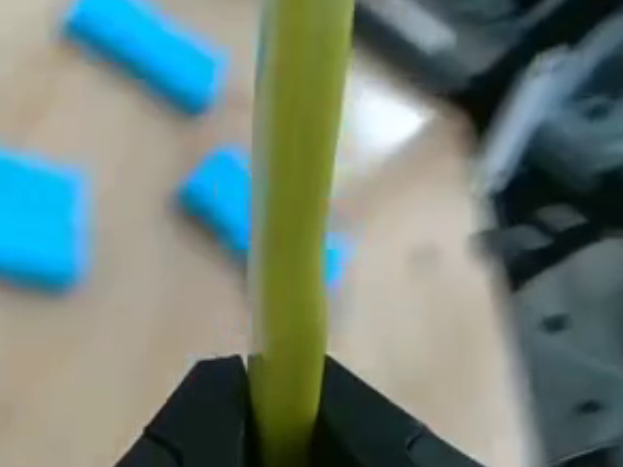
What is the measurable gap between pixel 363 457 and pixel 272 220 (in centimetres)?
2.5

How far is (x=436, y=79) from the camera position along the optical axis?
2.483 ft

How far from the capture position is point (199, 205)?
38.8 cm

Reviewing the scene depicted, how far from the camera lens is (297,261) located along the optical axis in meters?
0.073

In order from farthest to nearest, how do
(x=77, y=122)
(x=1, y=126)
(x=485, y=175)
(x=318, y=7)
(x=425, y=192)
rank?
(x=485, y=175) > (x=425, y=192) > (x=77, y=122) > (x=1, y=126) > (x=318, y=7)

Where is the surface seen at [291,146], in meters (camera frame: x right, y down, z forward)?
(-0.002, -0.009, 0.069)

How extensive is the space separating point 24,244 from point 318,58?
0.252 m

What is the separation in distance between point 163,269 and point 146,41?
0.169 metres

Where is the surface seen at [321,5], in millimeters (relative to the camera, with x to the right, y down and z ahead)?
(1, -21, 64)

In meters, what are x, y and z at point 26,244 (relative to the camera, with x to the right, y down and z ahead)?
(-0.124, 0.004, 0.285)

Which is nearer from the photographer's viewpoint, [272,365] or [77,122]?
[272,365]

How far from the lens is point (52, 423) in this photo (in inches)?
10.27

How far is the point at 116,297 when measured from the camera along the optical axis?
319 mm

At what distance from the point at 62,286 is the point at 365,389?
0.239 m

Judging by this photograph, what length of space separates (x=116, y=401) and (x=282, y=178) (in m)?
0.243

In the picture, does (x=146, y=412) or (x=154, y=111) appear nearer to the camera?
(x=146, y=412)

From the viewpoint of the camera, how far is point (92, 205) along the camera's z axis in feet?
1.131

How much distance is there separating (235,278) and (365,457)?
0.317 metres

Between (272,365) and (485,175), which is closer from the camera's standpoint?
(272,365)

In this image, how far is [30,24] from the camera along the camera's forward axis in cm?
39.8

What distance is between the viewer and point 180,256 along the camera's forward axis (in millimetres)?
366

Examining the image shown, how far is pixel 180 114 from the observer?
0.443 m

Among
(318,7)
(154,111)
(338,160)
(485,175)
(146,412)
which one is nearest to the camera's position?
(318,7)
